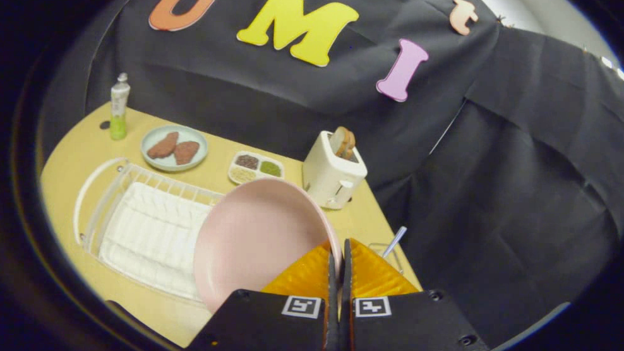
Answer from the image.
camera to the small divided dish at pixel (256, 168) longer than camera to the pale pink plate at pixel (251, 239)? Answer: Yep
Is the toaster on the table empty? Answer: No, it contains bread.
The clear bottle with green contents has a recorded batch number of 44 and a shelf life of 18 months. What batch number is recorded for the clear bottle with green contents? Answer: 44
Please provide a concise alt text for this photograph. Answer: A gripper holds a pink dish above a table set with a white rack, a toaster and food.
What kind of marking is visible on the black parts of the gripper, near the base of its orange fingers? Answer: Black-and-white square fiducial markers
